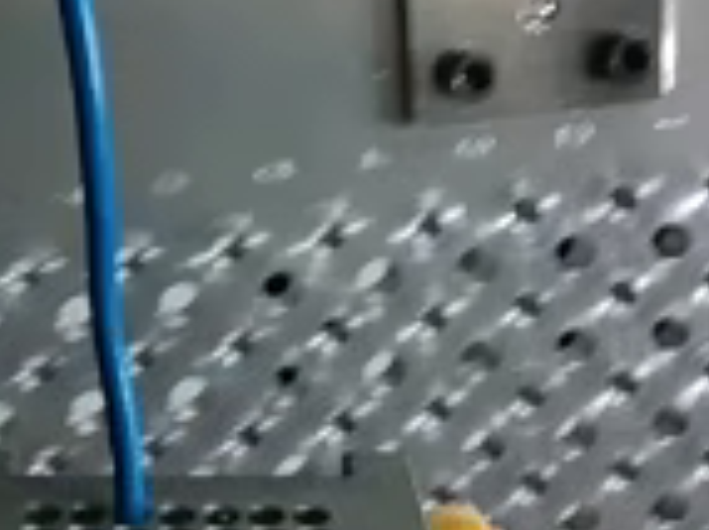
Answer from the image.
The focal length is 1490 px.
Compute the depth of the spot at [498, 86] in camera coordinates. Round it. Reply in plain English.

Estimated at 29 centimeters.

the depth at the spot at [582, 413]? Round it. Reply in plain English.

About 32 centimeters from the camera.

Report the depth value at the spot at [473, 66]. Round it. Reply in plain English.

It's 29 centimeters away.

